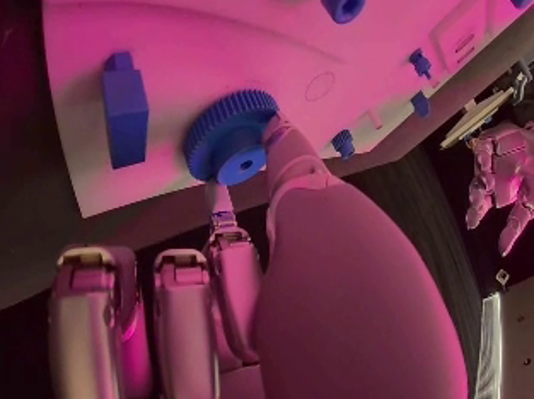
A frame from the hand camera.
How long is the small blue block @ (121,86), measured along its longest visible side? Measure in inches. About 1.2in
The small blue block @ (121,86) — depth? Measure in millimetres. About 54mm
